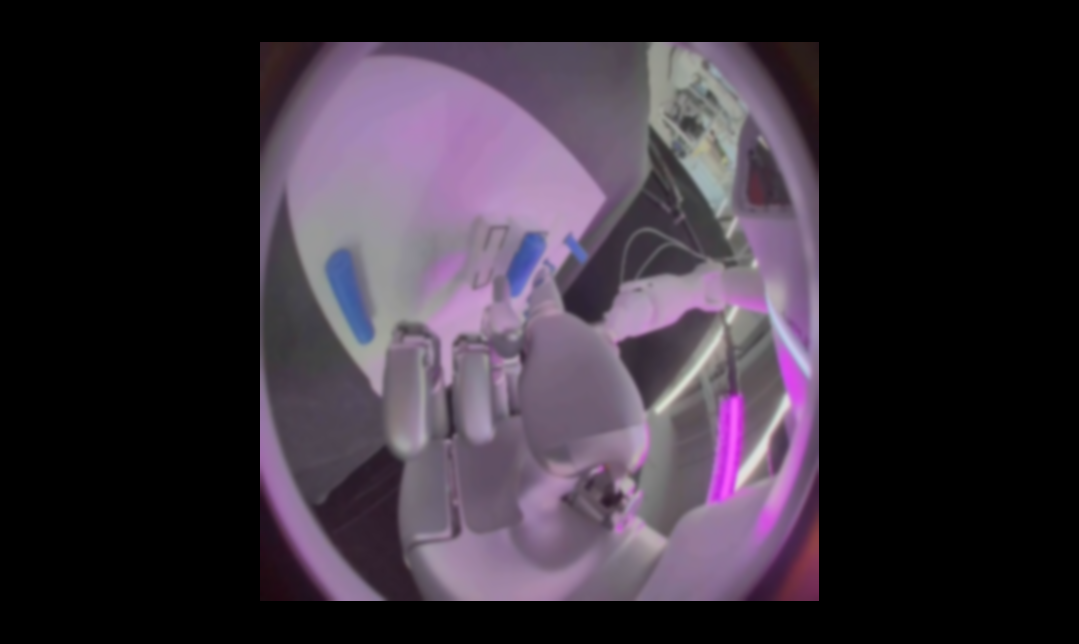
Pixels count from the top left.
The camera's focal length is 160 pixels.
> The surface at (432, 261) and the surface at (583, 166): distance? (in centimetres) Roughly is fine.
17
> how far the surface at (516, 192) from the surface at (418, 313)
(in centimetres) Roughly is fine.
11
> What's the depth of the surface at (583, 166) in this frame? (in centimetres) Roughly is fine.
14
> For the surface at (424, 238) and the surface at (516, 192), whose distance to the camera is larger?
surface at (516, 192)
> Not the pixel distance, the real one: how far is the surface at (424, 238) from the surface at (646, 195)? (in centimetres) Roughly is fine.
78
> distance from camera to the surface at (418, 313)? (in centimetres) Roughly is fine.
11
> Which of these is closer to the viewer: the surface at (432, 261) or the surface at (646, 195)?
surface at (432, 261)
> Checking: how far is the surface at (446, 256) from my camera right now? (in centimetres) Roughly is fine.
10
